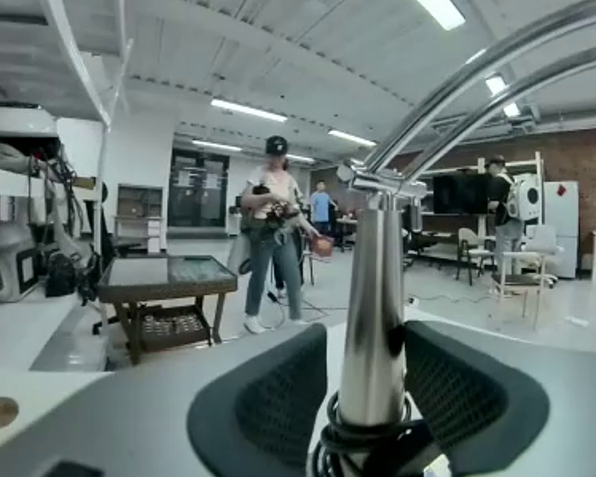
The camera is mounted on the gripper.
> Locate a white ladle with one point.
no white ladle in view
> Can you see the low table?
yes
